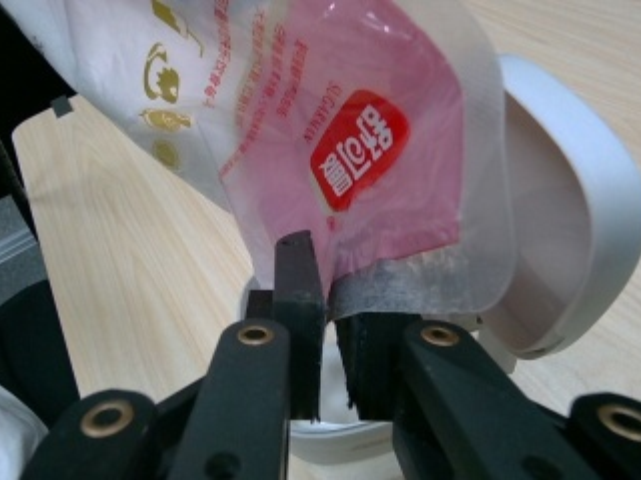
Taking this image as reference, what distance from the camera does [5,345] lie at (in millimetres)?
379

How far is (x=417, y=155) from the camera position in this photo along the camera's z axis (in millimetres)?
81

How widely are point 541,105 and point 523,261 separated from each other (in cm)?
4.0

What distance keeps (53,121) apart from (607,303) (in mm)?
559

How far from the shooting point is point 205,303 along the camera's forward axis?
295 millimetres

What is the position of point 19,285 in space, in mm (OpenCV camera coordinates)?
(-861, 129, 1167)

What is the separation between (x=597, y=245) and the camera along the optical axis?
0.291 feet

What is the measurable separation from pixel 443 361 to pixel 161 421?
4.4 cm

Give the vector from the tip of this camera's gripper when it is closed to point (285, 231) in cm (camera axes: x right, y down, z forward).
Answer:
(-0.9, -1.1, 0.2)

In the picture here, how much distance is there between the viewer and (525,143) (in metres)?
0.105

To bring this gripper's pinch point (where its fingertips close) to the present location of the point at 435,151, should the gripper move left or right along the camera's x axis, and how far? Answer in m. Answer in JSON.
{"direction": "right", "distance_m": 0.021}

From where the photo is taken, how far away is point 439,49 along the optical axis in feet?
0.241

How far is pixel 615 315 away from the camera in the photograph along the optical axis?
9.93 inches

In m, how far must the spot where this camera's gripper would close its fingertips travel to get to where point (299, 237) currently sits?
0.013

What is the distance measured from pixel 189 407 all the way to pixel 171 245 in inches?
11.12

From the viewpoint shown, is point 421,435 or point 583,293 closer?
point 421,435

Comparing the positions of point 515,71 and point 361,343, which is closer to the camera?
point 361,343

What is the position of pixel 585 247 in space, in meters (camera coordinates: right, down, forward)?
(0.054, 0.001, 0.094)

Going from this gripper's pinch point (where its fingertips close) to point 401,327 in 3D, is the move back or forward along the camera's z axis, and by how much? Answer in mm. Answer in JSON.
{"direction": "back", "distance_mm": 31}

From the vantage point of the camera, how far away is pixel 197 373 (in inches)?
10.39

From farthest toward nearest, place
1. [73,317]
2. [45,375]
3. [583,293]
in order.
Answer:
[45,375]
[73,317]
[583,293]

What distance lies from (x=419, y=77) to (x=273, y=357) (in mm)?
53

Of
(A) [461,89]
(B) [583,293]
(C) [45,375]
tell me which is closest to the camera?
(A) [461,89]

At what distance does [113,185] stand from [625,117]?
426 mm

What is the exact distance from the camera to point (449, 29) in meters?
0.072

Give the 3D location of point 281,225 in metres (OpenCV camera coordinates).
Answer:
(-0.011, -0.004, 0.117)
